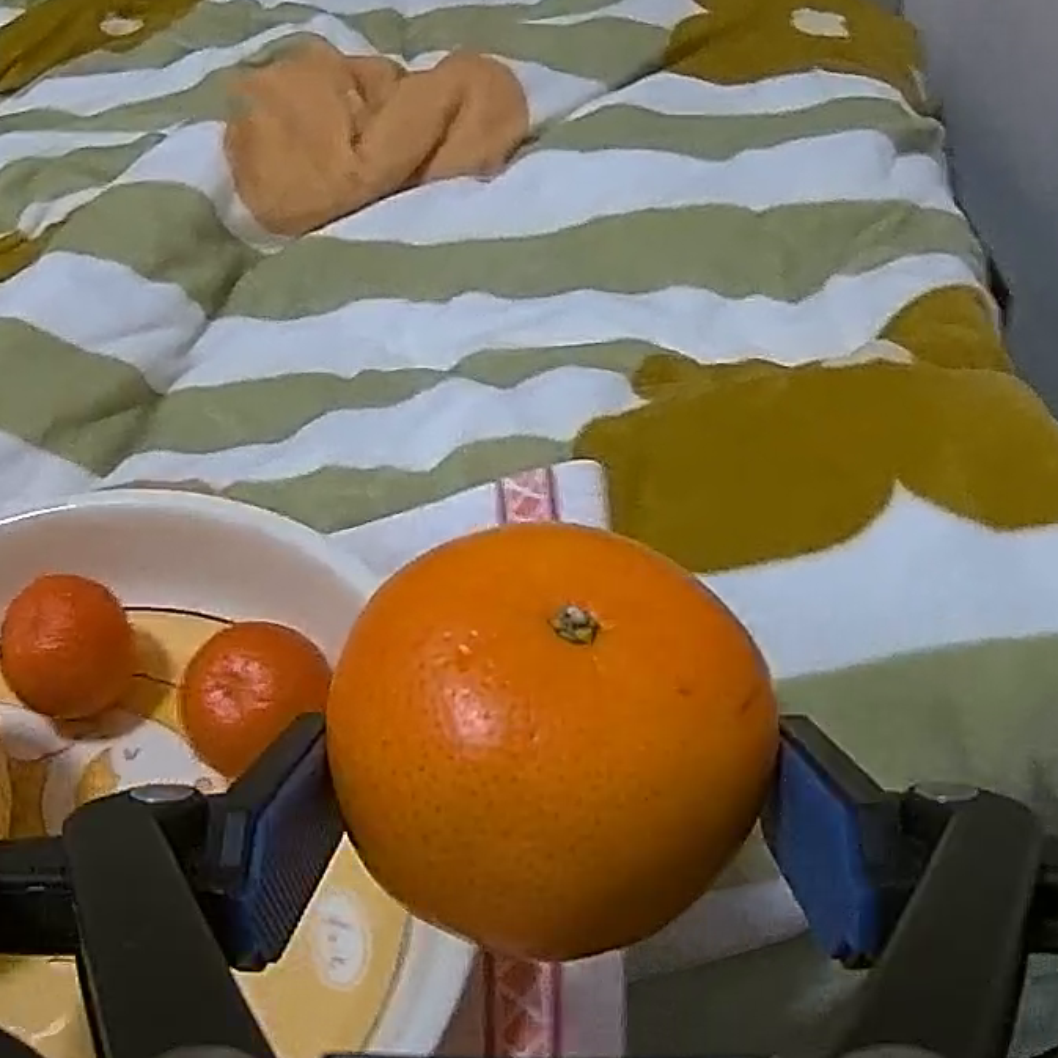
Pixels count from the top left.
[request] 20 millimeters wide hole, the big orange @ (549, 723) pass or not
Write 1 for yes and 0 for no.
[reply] 0
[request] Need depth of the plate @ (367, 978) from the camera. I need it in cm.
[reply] 22.8 centimeters
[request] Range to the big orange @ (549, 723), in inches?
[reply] 4.6 inches
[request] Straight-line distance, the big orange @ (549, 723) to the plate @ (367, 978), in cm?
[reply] 14.3 centimeters
